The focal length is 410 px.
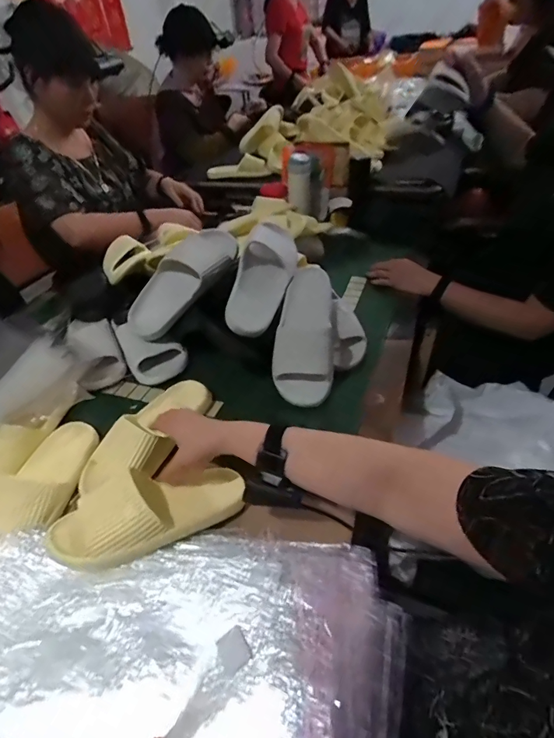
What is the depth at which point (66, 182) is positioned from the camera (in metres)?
1.23

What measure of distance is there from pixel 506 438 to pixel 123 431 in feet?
2.83

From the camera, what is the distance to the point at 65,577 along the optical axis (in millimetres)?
494

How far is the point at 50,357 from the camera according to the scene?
766mm

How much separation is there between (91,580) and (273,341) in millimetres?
466

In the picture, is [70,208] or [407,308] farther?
[70,208]

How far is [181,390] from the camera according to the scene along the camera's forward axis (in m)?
0.74

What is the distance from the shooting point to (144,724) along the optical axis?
1.299 feet

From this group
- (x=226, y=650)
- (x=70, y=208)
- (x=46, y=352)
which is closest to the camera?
(x=226, y=650)

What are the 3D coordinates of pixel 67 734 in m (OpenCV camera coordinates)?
(-0.198, 0.346, 0.390)

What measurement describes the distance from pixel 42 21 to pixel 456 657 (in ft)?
5.17

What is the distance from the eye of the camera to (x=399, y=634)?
18.22 inches

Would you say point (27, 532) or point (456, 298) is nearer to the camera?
point (27, 532)

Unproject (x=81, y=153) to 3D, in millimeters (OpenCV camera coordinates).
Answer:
(-632, -700, 1336)

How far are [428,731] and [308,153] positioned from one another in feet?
4.62

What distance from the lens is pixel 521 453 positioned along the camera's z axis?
957mm

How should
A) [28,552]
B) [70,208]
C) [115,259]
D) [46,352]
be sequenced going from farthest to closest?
[70,208] > [115,259] > [46,352] > [28,552]

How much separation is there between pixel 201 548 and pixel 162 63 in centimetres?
237.8

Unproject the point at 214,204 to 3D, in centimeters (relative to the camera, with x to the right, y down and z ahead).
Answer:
(-23.4, -62.0, 155.2)

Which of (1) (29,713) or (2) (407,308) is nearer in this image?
(1) (29,713)

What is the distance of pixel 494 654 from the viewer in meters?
0.53

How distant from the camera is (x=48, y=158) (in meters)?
1.20

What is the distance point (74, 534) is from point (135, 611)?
12.3 centimetres
